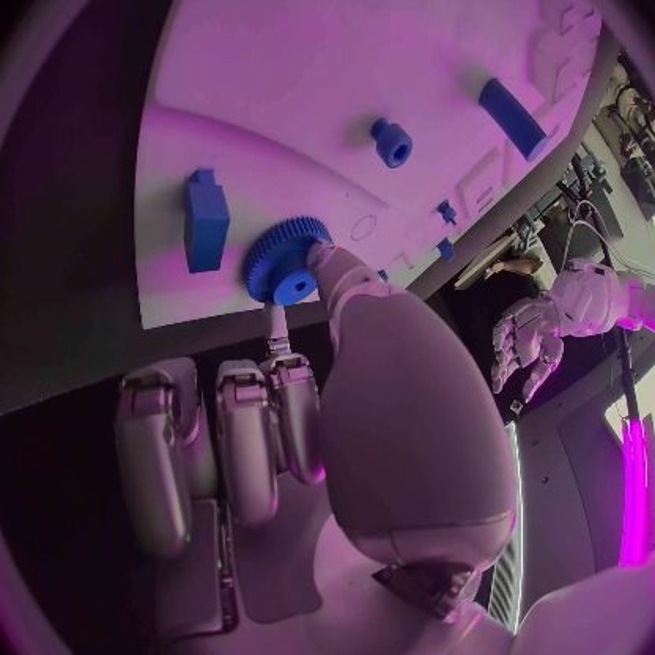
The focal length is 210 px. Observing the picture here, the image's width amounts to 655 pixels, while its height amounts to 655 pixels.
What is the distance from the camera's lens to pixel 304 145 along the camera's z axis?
0.067 meters

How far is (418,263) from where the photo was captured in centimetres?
30.0

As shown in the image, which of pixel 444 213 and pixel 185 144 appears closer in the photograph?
pixel 185 144

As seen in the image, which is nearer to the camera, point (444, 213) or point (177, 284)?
point (177, 284)

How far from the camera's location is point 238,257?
113 mm

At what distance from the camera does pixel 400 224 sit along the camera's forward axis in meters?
0.178

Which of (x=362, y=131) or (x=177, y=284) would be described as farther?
(x=177, y=284)

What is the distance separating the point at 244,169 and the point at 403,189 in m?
0.095

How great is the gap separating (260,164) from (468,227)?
1.086 feet

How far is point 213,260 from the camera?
0.068 m

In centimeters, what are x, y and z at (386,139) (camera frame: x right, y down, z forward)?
(2.2, -5.9, 6.8)

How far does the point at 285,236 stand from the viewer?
110 millimetres

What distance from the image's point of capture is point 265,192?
89 millimetres

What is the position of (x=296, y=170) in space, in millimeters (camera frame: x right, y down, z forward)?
(-15, -59, 89)

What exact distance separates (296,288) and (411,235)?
0.141 meters

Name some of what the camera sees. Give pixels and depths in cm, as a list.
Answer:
- blue gear (287,262): 11.8 cm

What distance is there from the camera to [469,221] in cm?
25.5
